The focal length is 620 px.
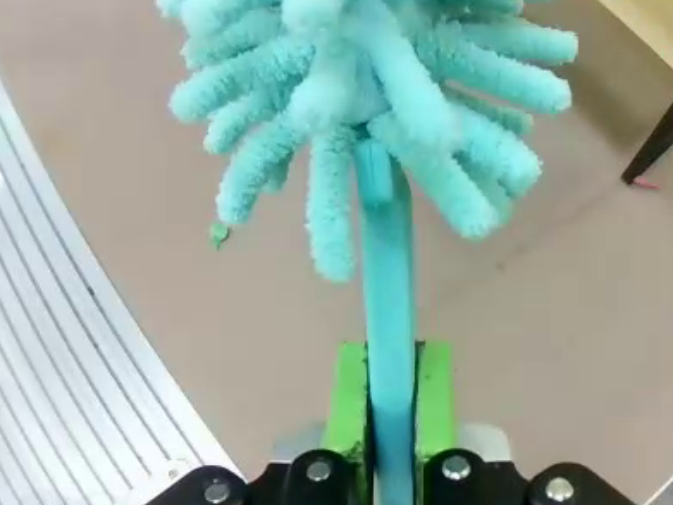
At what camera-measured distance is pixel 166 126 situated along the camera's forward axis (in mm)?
567

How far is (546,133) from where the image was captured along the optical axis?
504mm

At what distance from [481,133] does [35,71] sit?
65.5 cm

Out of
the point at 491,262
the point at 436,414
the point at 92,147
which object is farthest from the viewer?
the point at 92,147

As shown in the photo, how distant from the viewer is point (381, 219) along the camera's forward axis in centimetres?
10.8

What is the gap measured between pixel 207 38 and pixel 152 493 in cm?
62.4

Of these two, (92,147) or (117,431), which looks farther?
(117,431)

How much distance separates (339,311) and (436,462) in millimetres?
397

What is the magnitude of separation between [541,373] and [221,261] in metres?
0.279

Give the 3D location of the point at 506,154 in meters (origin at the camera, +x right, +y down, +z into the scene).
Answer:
(0.028, -0.016, 0.098)

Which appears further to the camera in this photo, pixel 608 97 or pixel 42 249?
pixel 42 249

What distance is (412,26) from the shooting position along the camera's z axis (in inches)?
3.60

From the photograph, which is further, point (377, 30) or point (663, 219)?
point (663, 219)

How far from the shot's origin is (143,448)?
640 mm

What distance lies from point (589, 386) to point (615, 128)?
8.73 inches

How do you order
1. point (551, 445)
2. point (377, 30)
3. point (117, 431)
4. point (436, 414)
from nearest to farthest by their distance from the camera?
point (377, 30), point (436, 414), point (551, 445), point (117, 431)

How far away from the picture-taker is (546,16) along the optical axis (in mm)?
530

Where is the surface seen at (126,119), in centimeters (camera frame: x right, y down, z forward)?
(-20.7, -12.6, 57.8)

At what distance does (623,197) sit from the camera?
1.574 ft

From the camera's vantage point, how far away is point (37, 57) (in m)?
0.620

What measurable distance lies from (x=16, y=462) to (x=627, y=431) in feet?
2.176

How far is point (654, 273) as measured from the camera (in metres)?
0.462

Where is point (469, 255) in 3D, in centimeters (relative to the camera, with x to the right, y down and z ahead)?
(10.6, 0.3, 49.3)
